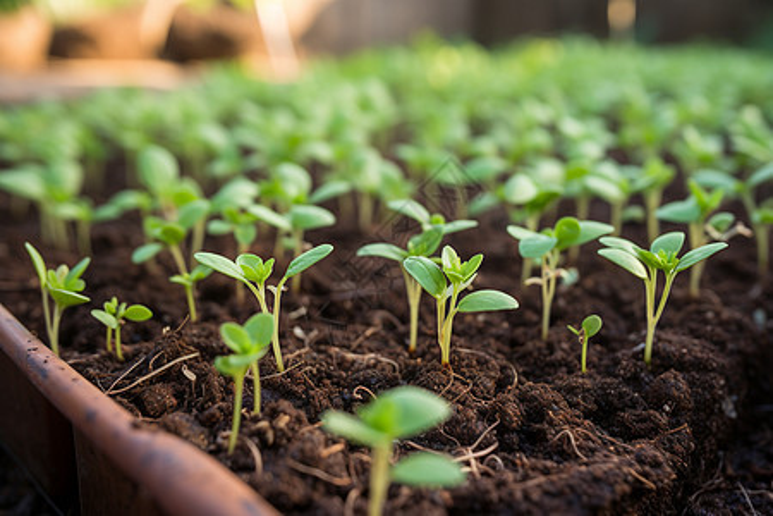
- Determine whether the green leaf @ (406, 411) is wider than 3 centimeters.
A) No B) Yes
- A) No
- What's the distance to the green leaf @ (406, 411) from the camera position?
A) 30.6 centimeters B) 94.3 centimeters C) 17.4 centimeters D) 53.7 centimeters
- A) 30.6 centimeters
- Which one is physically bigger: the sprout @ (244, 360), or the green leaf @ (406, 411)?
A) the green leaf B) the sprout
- B) the sprout
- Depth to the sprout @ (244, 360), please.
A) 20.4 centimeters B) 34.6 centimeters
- B) 34.6 centimeters
